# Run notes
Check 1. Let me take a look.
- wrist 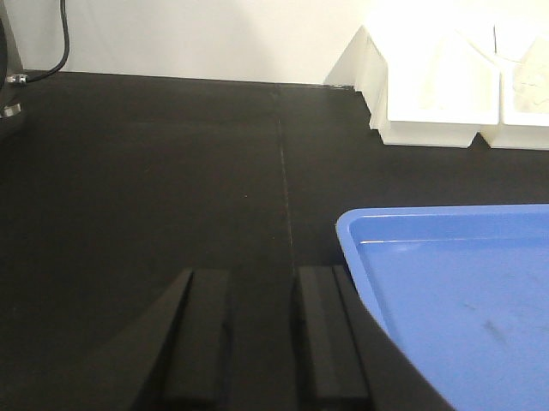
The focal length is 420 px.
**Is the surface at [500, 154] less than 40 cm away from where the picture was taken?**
No

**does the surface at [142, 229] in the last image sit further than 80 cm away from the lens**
No

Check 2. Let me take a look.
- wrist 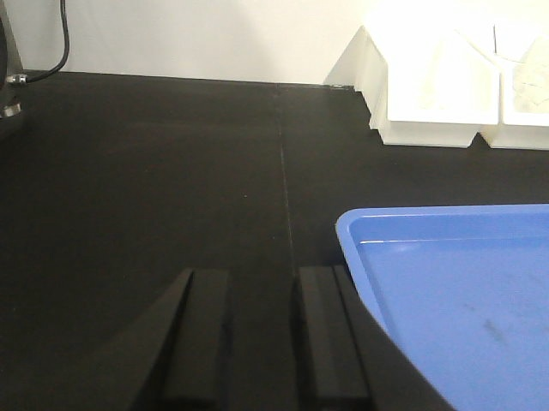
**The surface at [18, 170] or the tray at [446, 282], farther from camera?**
The surface at [18, 170]

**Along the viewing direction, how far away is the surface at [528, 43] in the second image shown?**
74.0 cm

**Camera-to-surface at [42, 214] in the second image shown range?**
47.0 cm

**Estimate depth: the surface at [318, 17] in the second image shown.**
71.1 cm

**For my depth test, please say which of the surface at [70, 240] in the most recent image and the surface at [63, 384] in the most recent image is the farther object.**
The surface at [70, 240] in the most recent image

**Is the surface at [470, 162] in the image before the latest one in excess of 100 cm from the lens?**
No

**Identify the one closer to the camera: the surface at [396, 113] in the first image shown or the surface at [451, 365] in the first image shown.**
The surface at [451, 365] in the first image shown

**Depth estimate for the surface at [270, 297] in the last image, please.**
40.0 cm

